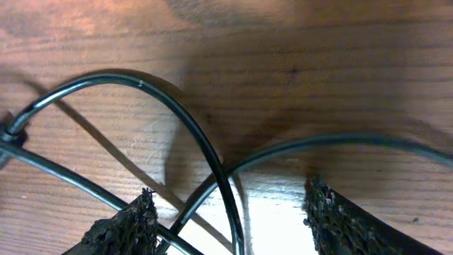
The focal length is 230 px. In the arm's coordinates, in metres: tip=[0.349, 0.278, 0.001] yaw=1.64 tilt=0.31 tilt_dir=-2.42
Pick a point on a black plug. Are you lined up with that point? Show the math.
Black plug: at (16, 139)
Going straight down, the gripper lands at: (226, 203)
Offset right in the image: about -0.111 m
Offset up in the image: about 0.024 m
Image right, in the arm's axes = (cos(yaw), sin(yaw)) = (cos(1.64), sin(1.64)) = (-0.069, 0.998)
Image up, in the arm's axes = (-sin(yaw), cos(yaw)) = (-0.998, -0.069)
Move = offset right * image right + offset up * image up = -0.111 * (-0.069, 0.998) + 0.024 * (-0.998, -0.069) = (-0.016, -0.112) m
Goal = tip + move = (0.349, 0.278) + (-0.016, -0.112) = (0.333, 0.166) m
Length of the move = sqrt((-0.016)^2 + (-0.112)^2) = 0.113 m
Lined up (within 0.02 m)? 0.113 >= 0.02, so no
